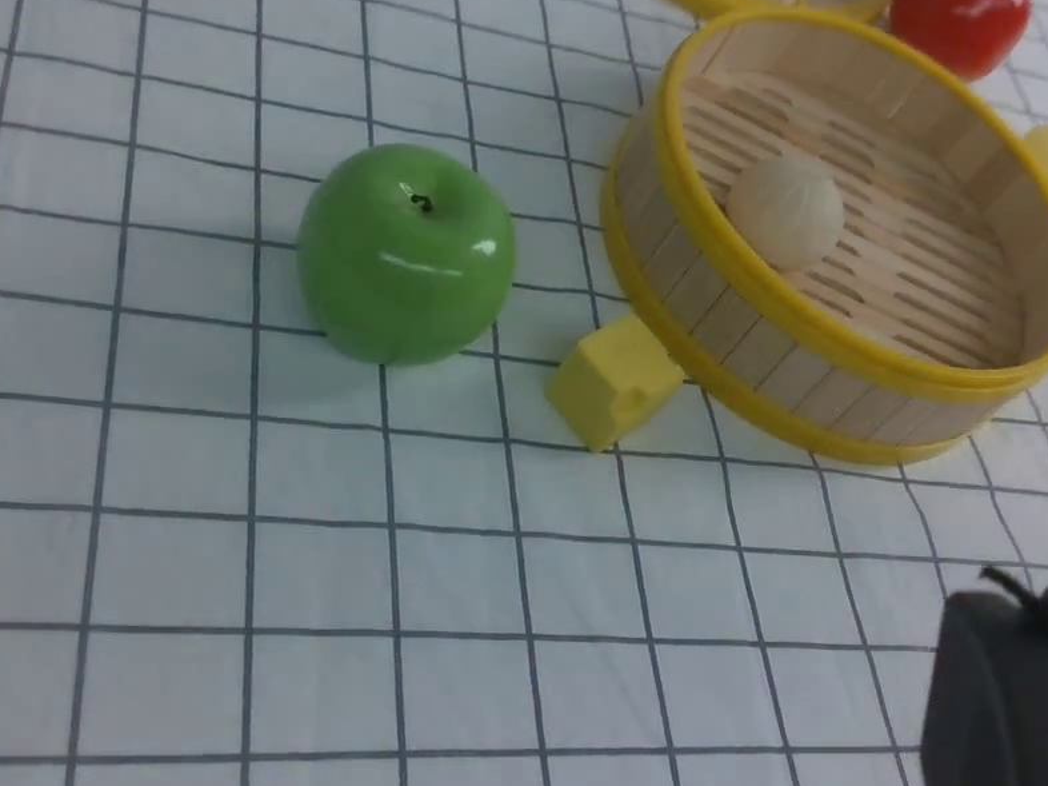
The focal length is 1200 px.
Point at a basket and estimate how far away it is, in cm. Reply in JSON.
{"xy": [867, 352], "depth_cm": 46.9}
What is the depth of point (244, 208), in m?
0.47
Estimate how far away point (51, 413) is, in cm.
39.3
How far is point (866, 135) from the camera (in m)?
0.63
